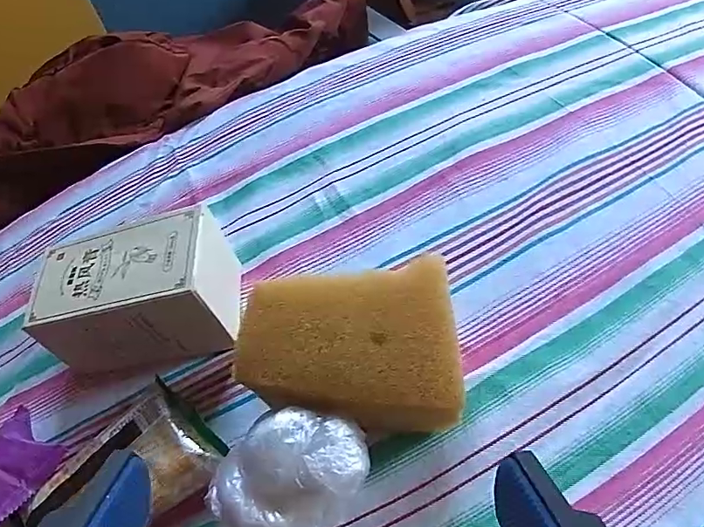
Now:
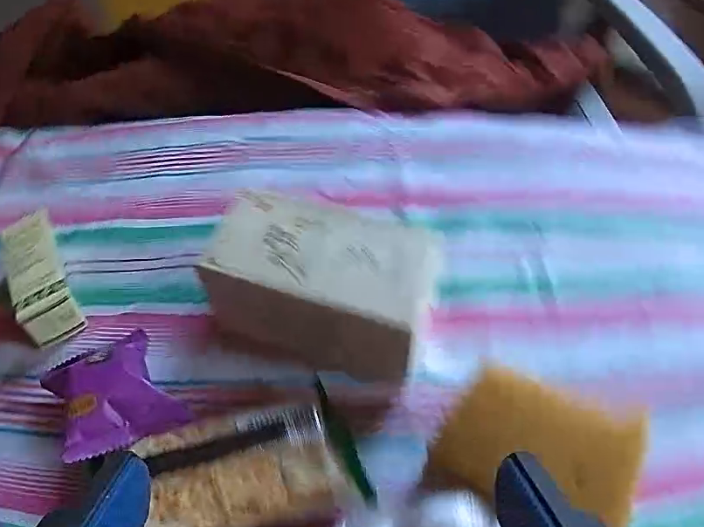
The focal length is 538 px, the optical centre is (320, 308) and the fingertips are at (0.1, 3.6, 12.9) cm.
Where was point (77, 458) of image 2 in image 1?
out of view
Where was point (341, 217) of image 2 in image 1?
[124, 234]
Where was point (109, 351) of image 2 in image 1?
out of view
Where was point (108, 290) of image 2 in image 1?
out of view
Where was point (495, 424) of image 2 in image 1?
[287, 333]
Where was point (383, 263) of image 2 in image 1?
[157, 250]
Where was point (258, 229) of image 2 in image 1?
[59, 276]
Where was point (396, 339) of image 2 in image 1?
[194, 306]
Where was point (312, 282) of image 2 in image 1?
[105, 295]
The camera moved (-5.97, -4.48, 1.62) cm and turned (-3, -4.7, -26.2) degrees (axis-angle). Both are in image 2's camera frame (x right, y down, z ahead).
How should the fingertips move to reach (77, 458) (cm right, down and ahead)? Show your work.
In image 1: out of view, so can't triangulate
Depth ~ 19.4 cm
Right of the camera ~ -9.8 cm
Down from the camera ~ 6.0 cm
Offset = (right, down, depth) - fingertips = (-9.8, 6.0, 19.4) - (0.1, 3.6, 12.9) = (-9.9, 2.4, 6.5) cm
If I closed now, would that point be between the fingertips? no
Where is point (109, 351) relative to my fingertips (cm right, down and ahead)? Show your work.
In image 1: out of view, so can't triangulate
Depth ~ 23.3 cm
Right of the camera ~ -9.7 cm
Down from the camera ~ 2.0 cm
Offset = (right, down, depth) - fingertips = (-9.7, 2.0, 23.3) - (0.1, 3.6, 12.9) = (-9.8, -1.6, 10.4) cm
If I closed now, would that point be between the fingertips? no
